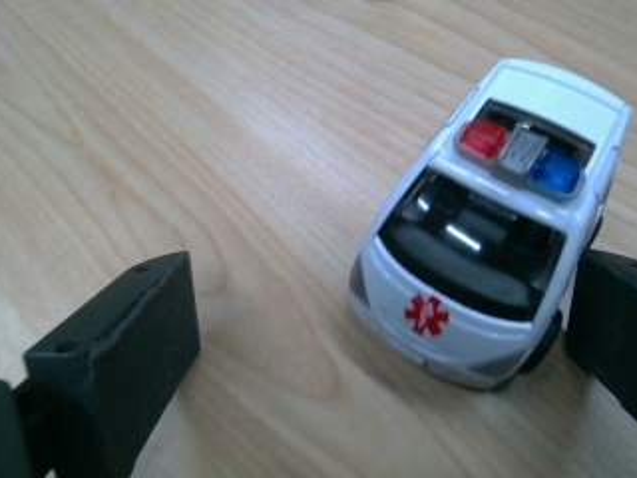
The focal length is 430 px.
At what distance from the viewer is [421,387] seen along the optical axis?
95mm

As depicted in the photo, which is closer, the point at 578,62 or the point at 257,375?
the point at 257,375

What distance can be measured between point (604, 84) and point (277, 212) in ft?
0.372

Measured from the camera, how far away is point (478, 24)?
150 millimetres

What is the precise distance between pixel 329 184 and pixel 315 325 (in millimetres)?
40

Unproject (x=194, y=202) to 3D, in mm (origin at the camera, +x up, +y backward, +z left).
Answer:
(10, -121, 34)

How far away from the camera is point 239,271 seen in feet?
0.363

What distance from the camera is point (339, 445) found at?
9.1cm

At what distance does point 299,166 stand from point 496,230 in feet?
0.209

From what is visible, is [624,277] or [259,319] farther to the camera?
[259,319]

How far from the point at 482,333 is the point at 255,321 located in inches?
2.07

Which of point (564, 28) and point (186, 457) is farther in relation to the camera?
point (564, 28)

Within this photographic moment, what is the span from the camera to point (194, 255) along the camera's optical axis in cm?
11.3

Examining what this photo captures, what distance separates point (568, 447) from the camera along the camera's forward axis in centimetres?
8.8

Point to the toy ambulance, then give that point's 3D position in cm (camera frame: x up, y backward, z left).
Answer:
(490, 230), at (0.2, -7.8, -3.2)

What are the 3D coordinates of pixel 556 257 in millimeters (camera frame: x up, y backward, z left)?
(-3, -75, -43)

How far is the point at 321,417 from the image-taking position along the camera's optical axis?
0.094 m

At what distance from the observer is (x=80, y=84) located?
5.69 inches
